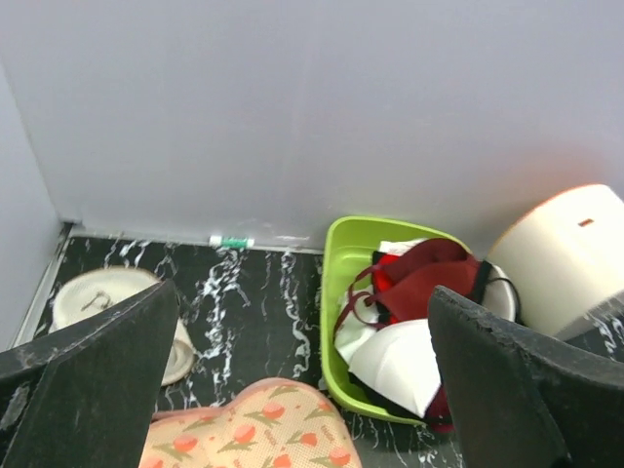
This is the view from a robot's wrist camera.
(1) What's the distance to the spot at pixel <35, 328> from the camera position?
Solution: 60.7 cm
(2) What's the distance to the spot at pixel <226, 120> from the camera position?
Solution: 61.0 cm
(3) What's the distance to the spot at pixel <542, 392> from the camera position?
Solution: 7.5 cm
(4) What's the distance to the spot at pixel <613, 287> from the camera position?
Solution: 58.0 cm
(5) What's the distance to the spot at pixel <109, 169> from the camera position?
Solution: 65.7 cm
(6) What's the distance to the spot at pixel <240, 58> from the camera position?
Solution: 54.4 cm
